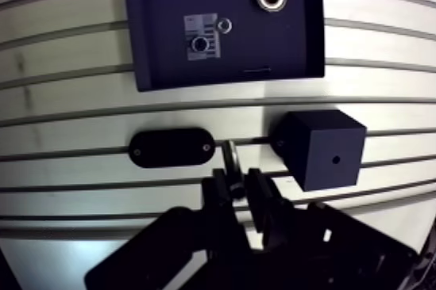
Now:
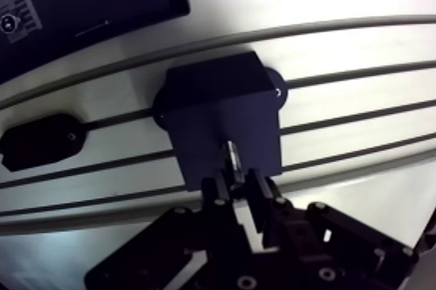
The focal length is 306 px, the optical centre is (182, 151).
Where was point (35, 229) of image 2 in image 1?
[114, 236]
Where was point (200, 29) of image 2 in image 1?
[313, 89]
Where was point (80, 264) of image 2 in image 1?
hidden
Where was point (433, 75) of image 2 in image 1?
[429, 138]
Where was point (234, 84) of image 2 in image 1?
[341, 123]
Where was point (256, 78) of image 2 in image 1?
[351, 121]
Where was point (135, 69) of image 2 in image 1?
[267, 107]
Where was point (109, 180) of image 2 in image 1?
hidden
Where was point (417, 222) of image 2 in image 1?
hidden
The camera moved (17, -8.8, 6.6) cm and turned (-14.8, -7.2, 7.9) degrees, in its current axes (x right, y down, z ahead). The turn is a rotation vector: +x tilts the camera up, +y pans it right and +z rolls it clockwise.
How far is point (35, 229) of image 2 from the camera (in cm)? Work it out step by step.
Same point in image 1: (114, 236)
Lens distortion: too large to triangulate
Depth ≈ 37.4 cm
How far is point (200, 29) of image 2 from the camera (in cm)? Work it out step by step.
Same point in image 1: (313, 89)
Lens distortion: too large to triangulate
Depth ≈ 22.4 cm
